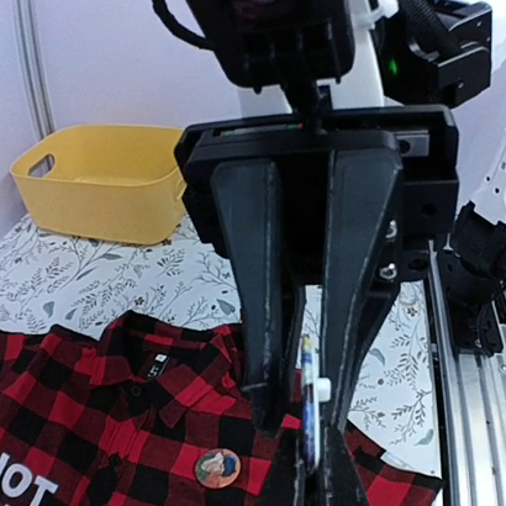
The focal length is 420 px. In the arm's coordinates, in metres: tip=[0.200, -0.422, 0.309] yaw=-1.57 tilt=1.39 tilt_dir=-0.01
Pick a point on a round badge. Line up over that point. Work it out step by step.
Round badge: at (219, 464)
Spot straight below the gripper: (311, 444)
Error right in the picture ≈ -0.066 m
Error up in the picture ≈ 0.107 m, after correcting for the viewing angle (in raw pixels, the point is below the landing spot)
Picture right, in the arm's axes = (cos(yaw), sin(yaw)) = (cos(-1.57), sin(-1.57)) = (0.001, -1.000)
Picture up, in the arm's axes = (-sin(yaw), cos(yaw)) = (1.000, 0.001)
Move = error right * picture right + error up * picture up = -0.066 * (0.001, -1.000) + 0.107 * (1.000, 0.001) = (0.107, 0.066) m
Goal = tip + move = (0.200, -0.422) + (0.107, 0.066) = (0.307, -0.356) m
Length of the move = sqrt(0.107^2 + 0.066^2) = 0.126 m
Lined up before moving (within 0.02 m)? 0.126 >= 0.02, so no
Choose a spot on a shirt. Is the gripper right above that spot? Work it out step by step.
Shirt: at (57, 431)
Spot straight below the gripper: (311, 444)
Error right in the picture ≈ -0.245 m
Error up in the picture ≈ 0.116 m
Picture right, in the arm's axes = (cos(yaw), sin(yaw)) = (cos(-1.57), sin(-1.57)) = (0.001, -1.000)
Picture up, in the arm's axes = (-sin(yaw), cos(yaw)) = (1.000, 0.001)
Move = error right * picture right + error up * picture up = -0.245 * (0.001, -1.000) + 0.116 * (1.000, 0.001) = (0.116, 0.245) m
Goal = tip + move = (0.200, -0.422) + (0.116, 0.245) = (0.316, -0.177) m
Length of the move = sqrt(0.116^2 + 0.245^2) = 0.271 m
Lined up (within 0.02 m)? 0.271 >= 0.02, so no
